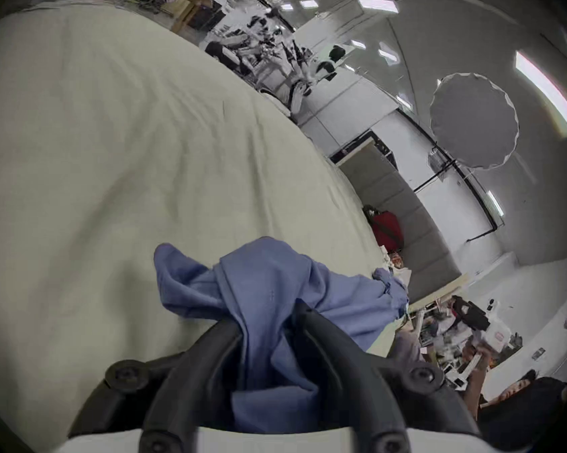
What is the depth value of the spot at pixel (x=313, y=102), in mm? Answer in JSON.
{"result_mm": 3292}

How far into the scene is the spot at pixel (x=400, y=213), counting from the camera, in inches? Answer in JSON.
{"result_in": 42.2}

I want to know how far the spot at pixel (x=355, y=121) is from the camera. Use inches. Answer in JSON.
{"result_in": 107.9}

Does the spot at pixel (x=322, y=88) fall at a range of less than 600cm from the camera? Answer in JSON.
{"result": true}

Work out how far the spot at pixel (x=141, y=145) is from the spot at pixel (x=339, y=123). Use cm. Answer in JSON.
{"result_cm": 338.8}

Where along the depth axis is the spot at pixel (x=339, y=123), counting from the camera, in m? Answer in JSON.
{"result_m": 2.876}

